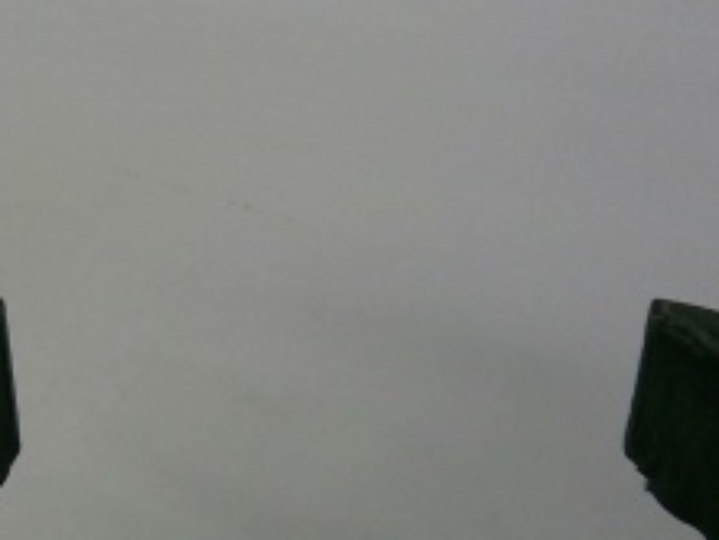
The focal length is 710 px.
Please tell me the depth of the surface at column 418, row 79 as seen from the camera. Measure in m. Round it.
0.27 metres
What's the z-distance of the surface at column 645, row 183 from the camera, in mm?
221 millimetres
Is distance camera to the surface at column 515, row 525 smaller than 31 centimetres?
Yep
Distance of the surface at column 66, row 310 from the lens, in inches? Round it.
7 inches
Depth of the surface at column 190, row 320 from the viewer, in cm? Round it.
18 centimetres
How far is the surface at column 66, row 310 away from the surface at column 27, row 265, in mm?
24 millimetres
